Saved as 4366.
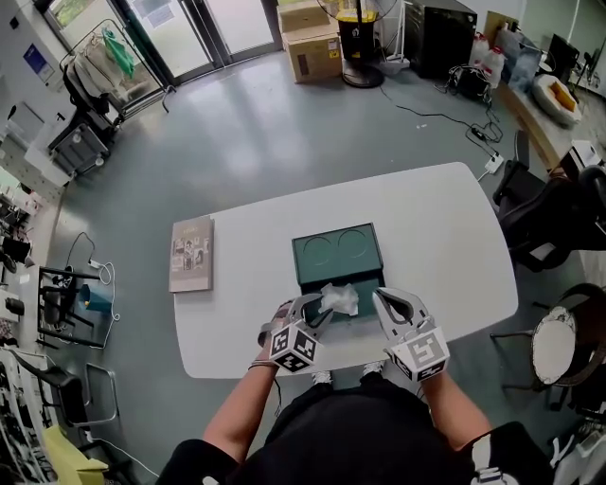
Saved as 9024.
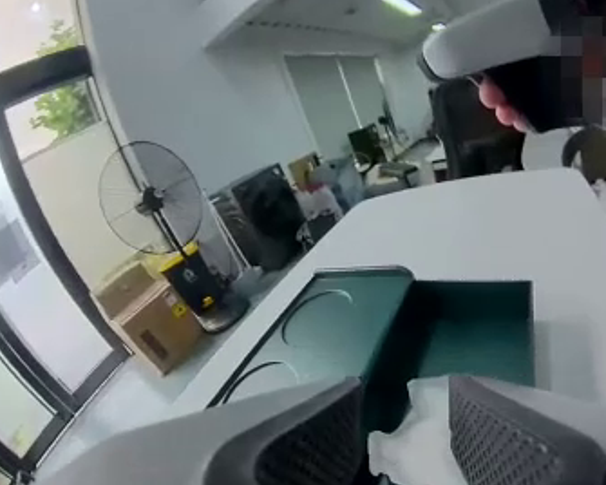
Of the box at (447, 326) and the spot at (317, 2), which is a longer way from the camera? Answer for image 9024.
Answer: spot at (317, 2)
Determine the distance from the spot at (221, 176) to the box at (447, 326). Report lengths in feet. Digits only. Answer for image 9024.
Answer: 10.4
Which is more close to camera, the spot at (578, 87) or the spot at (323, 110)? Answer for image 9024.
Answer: spot at (578, 87)
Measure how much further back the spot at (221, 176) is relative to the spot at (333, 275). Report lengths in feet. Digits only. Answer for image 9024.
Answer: 9.1
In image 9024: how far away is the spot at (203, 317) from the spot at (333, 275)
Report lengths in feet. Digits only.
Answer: 7.9
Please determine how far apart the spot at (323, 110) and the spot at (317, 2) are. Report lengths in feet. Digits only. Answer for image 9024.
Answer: 5.7
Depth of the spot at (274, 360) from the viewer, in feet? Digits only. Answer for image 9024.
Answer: 0.9
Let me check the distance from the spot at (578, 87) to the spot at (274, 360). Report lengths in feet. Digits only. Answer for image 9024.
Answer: 1.1
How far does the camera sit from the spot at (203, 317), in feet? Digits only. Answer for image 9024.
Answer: 8.1
